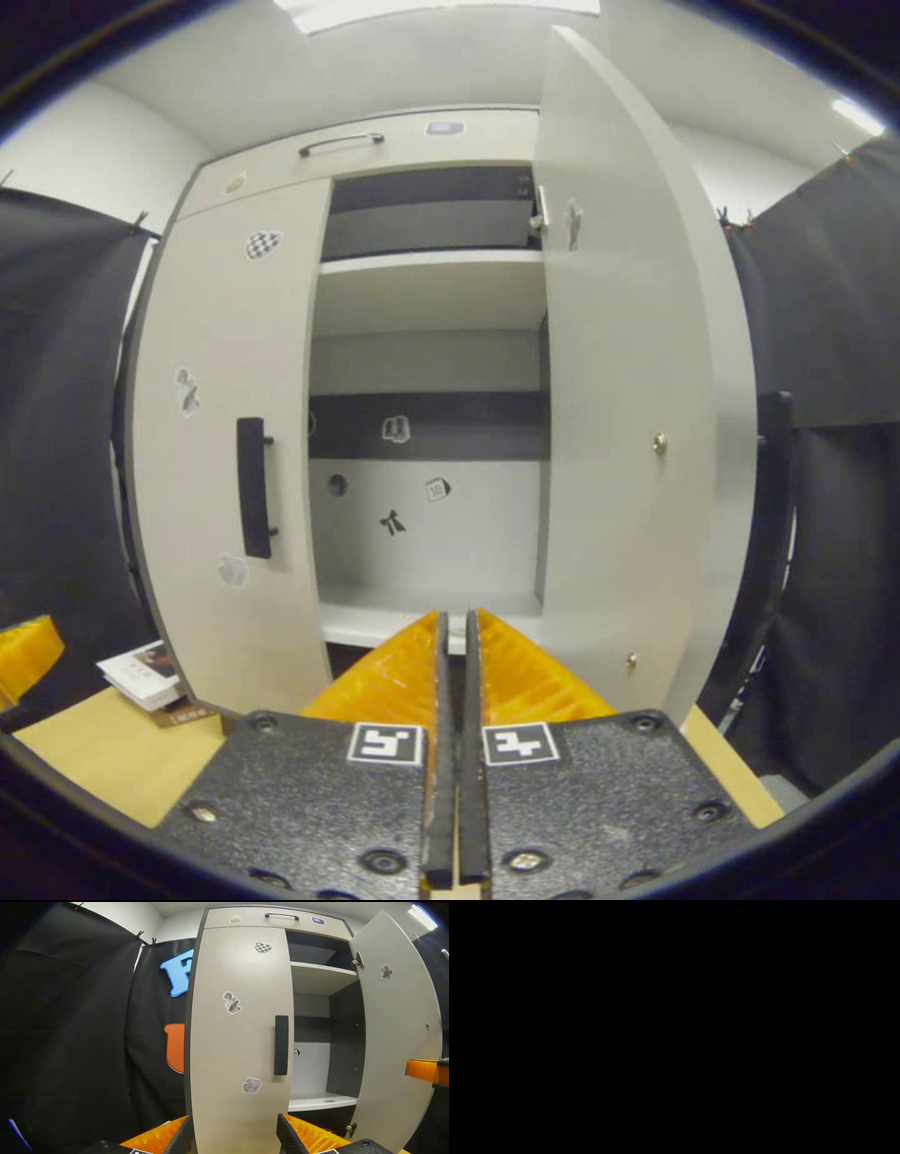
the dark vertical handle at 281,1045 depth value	32.3cm
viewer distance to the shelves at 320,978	43.5cm
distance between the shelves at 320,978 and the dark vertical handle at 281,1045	30.6cm
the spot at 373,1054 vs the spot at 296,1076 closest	the spot at 373,1054
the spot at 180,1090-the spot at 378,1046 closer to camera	the spot at 378,1046
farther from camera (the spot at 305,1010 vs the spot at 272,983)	the spot at 305,1010
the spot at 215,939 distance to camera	40.7cm
